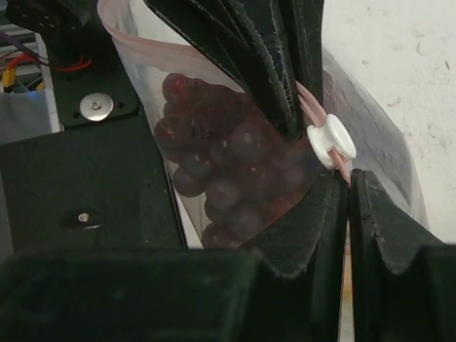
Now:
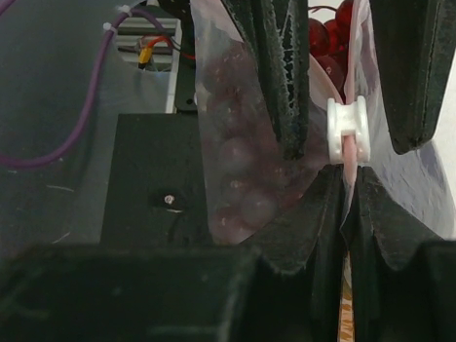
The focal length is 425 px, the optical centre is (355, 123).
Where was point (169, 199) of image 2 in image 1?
[83, 217]
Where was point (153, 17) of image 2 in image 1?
[3, 33]
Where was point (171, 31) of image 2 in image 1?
[31, 45]
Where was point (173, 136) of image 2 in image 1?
[69, 155]
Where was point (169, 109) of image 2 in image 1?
[55, 128]
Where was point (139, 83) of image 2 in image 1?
[11, 108]
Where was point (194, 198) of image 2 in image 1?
[109, 209]
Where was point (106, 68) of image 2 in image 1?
out of view
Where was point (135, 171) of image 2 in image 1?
[37, 200]
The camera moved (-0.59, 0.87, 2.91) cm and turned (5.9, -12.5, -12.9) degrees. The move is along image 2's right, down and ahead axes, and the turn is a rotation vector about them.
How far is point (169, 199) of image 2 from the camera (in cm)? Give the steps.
Match in image 1: (83, 217)
Lens distortion: small
With the camera's turn undone = (83, 217) rotated by (-5.9, 12.5, 12.9) degrees = (178, 203)
Shift in x = 178 − 169 = 9 px, too small to triangulate
Depth ≈ 38.9 cm
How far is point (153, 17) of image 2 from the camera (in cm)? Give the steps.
Match in image 1: (3, 33)
Lens distortion: too large to triangulate
Depth ≈ 45.3 cm
